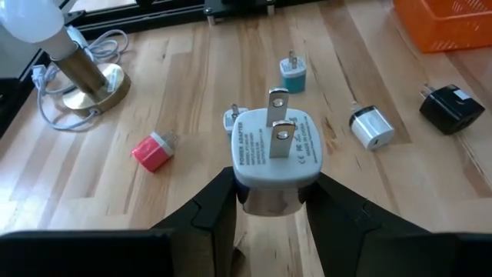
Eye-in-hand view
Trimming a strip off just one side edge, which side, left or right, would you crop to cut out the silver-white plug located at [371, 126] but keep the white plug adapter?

Right

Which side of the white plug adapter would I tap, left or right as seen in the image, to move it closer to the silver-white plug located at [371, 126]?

Left

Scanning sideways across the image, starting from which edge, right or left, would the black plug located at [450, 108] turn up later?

Left

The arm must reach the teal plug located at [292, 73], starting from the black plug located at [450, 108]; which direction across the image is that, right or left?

Left

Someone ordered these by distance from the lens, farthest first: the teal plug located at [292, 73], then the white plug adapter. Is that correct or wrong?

Correct

